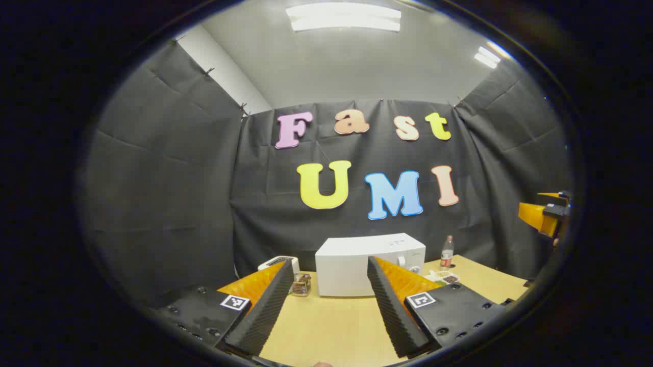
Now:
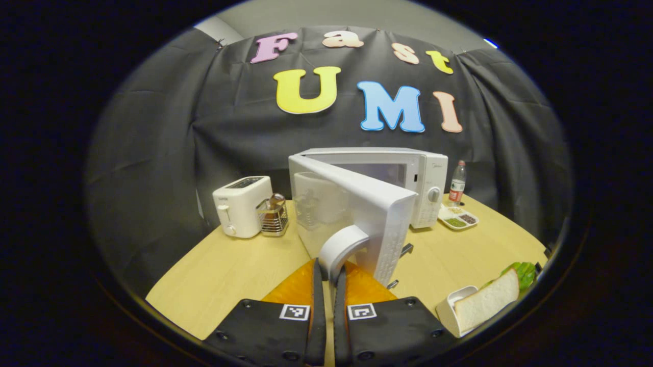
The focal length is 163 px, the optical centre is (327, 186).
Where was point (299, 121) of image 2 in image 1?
[319, 213]
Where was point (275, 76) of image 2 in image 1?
[298, 169]
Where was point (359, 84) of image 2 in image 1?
[366, 178]
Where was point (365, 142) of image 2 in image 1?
[372, 230]
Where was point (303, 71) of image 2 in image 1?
[320, 166]
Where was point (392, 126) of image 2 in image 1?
[394, 213]
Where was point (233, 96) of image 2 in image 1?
[265, 184]
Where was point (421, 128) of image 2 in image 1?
[419, 210]
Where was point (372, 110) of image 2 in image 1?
[377, 202]
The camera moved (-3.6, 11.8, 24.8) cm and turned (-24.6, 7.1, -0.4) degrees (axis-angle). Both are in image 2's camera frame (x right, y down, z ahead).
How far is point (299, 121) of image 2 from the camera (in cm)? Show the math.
Match in image 1: (319, 213)
Lens distortion: too large to triangulate
Depth ~ 71.8 cm
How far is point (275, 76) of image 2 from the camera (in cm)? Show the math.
Match in image 1: (298, 169)
Lens distortion: too large to triangulate
Depth ~ 65.0 cm
